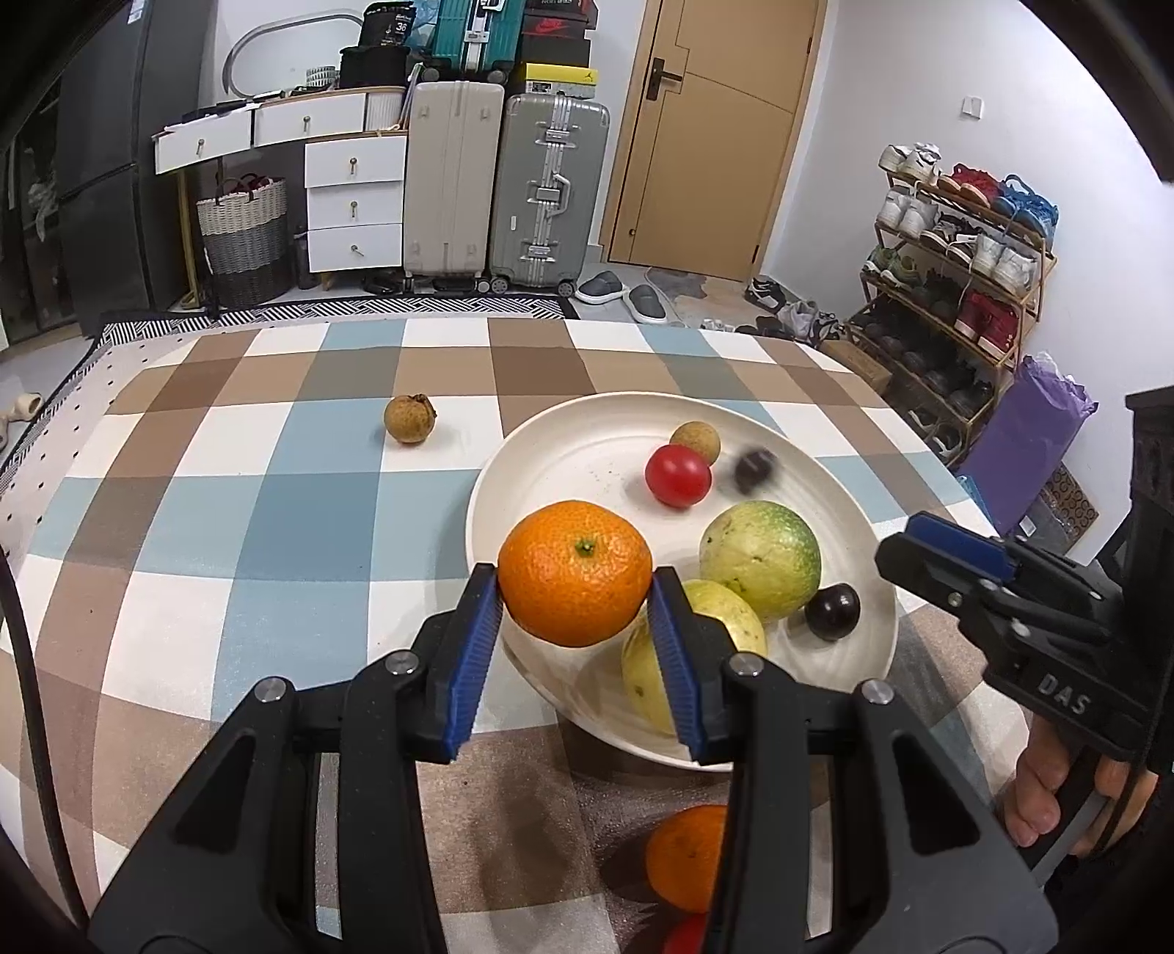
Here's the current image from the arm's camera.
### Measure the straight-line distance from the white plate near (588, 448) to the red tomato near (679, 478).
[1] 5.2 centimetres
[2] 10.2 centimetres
[1] 5.2 centimetres

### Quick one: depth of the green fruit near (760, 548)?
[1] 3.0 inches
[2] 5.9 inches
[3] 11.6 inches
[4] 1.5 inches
[2] 5.9 inches

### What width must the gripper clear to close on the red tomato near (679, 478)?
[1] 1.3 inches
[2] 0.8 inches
[1] 1.3 inches

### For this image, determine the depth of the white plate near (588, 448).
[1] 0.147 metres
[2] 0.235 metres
[2] 0.235 metres

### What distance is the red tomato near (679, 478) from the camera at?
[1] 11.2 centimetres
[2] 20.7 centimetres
[2] 20.7 centimetres

